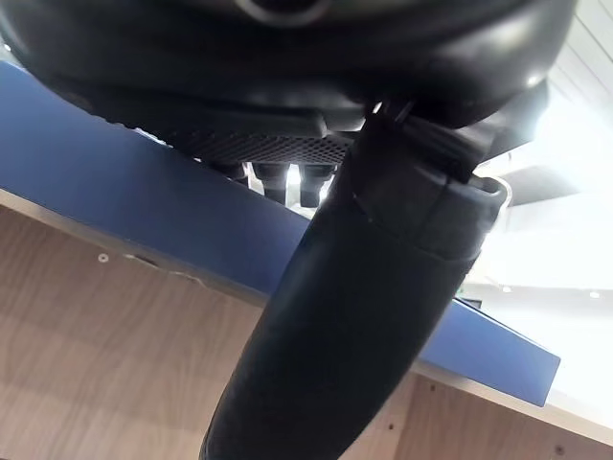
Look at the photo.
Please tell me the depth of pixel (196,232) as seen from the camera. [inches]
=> About 3.8 in
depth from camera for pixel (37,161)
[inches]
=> About 3.5 in
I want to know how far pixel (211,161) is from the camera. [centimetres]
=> About 9.5 cm
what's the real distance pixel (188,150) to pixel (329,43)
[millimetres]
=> About 58 mm
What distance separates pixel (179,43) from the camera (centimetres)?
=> About 4.1 cm
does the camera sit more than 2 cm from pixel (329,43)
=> Yes
